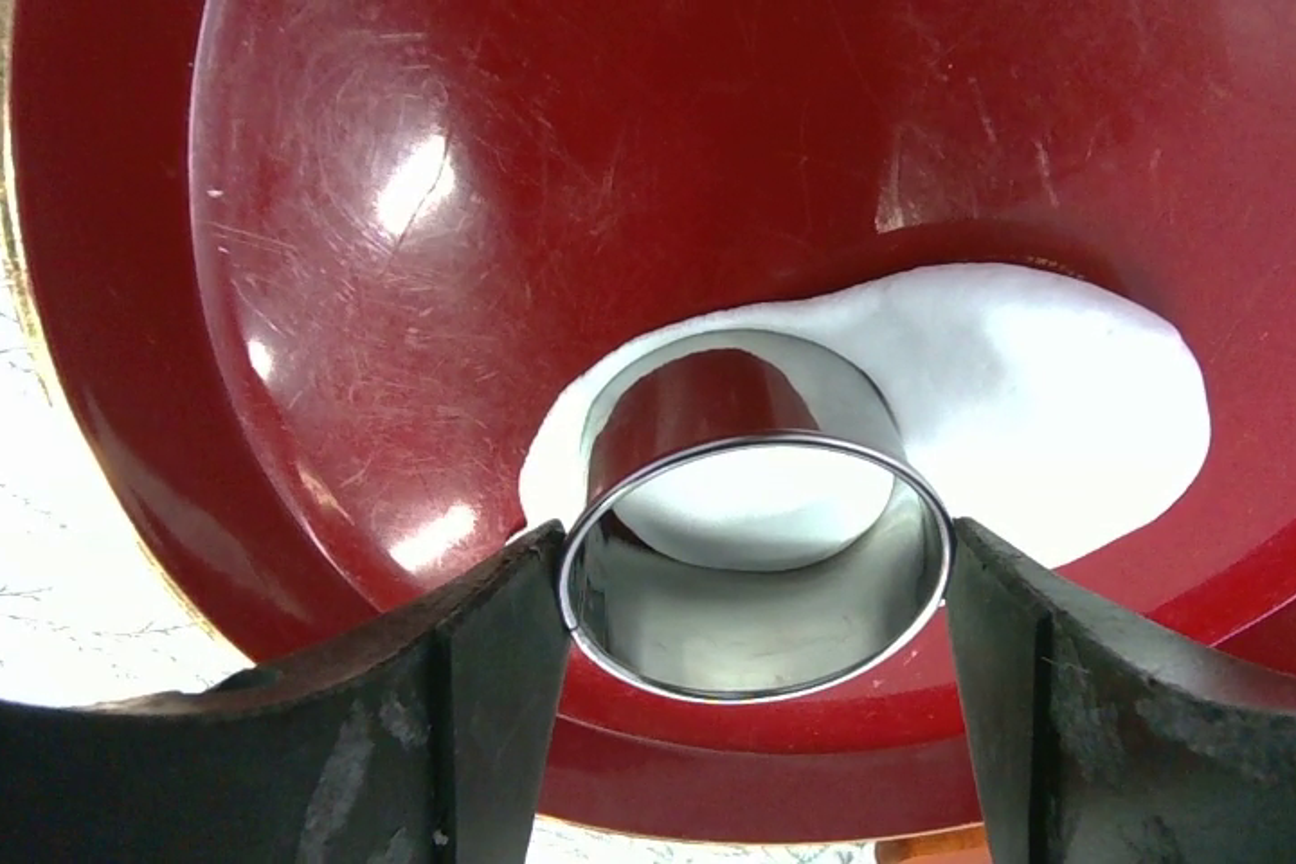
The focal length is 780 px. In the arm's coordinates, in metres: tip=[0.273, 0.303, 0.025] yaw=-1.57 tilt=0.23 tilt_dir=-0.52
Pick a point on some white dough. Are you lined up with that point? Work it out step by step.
White dough: pixel (1037, 378)
Where the gripper would land: (751, 496)
Offset right in the picture ≈ 0.051 m
Offset up in the picture ≈ 0.028 m
Picture right, in the arm's axes = (cos(yaw), sin(yaw)) = (cos(-1.57), sin(-1.57)) = (0.001, -1.000)
Picture up, in the arm's axes = (-sin(yaw), cos(yaw)) = (1.000, 0.001)
Move = offset right × picture right + offset up × picture up = 0.051 × (0.001, -1.000) + 0.028 × (1.000, 0.001) = (0.028, -0.051) m
Goal = tip + move = (0.273, 0.303) + (0.028, -0.051) = (0.301, 0.252) m
Length of the move = √(0.028² + (-0.051)²) = 0.058 m
Lined up (within 0.02 m)? 0.058 ≥ 0.02, so no
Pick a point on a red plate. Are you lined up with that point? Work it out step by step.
Red plate: pixel (476, 184)
Where the gripper would land: (751, 496)
Offset right in the picture ≈ -0.042 m
Offset up in the picture ≈ 0.063 m
Picture right, in the arm's axes = (cos(yaw), sin(yaw)) = (cos(-1.57), sin(-1.57)) = (0.001, -1.000)
Picture up, in the arm's axes = (-sin(yaw), cos(yaw)) = (1.000, 0.001)
Move = offset right × picture right + offset up × picture up = -0.042 × (0.001, -1.000) + 0.063 × (1.000, 0.001) = (0.063, 0.042) m
Goal = tip + move = (0.273, 0.303) + (0.063, 0.042) = (0.336, 0.345) m
Length of the move = √(0.063² + 0.042²) = 0.076 m
Lined up (within 0.02 m)? 0.076 ≥ 0.02, so no
